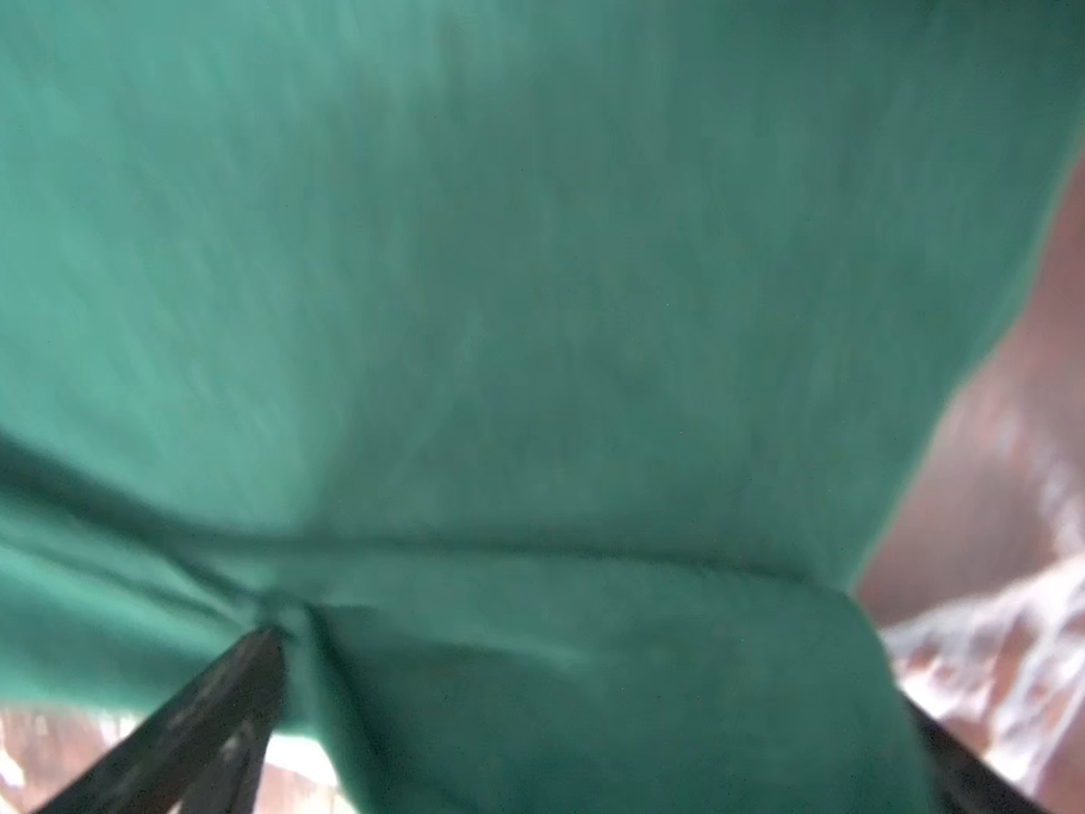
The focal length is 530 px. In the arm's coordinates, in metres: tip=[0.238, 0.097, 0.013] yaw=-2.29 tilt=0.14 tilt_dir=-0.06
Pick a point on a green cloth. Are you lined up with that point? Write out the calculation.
Green cloth: pixel (420, 271)
Where the gripper would land: (529, 636)
Error right in the picture ≈ -0.016 m
Error up in the picture ≈ 0.064 m
Picture right, in the arm's axes = (cos(yaw), sin(yaw)) = (cos(-2.29), sin(-2.29)) = (-0.659, -0.752)
Picture up, in the arm's axes = (-sin(yaw), cos(yaw)) = (0.752, -0.659)
Move = error right · picture right + error up · picture up = -0.016 · (-0.659, -0.752) + 0.064 · (0.752, -0.659) = (0.059, -0.030) m
Target = tip + move = (0.238, 0.097) + (0.059, -0.030) = (0.297, 0.067) m
Distance to move = √(0.059² + (-0.030)²) = 0.066 m
Lined up (within 0.02 m)? 0.066 ≥ 0.02, so no
